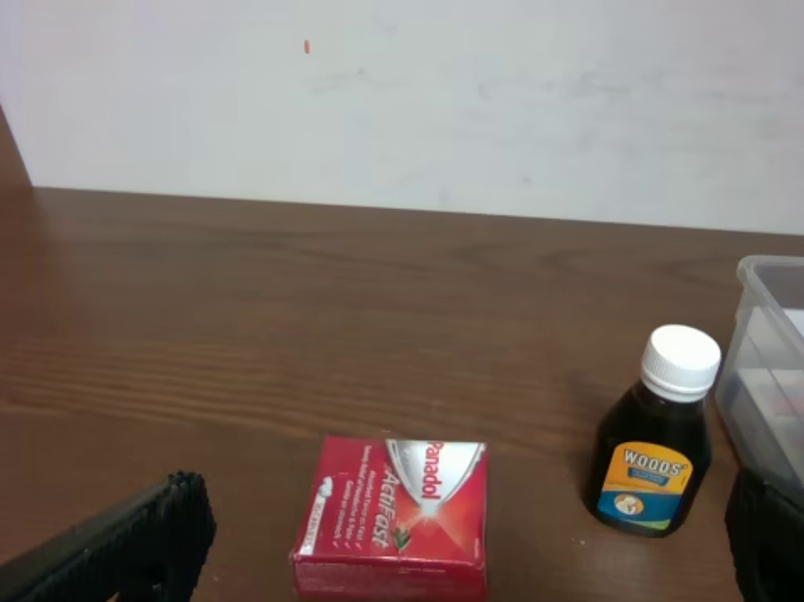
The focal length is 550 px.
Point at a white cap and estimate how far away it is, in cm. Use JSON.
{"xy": [682, 362], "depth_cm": 22.7}
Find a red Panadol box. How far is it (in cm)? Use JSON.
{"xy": [394, 517], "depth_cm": 24.9}
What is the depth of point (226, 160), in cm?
61.5
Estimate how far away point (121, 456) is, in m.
0.314
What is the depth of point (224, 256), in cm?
52.0
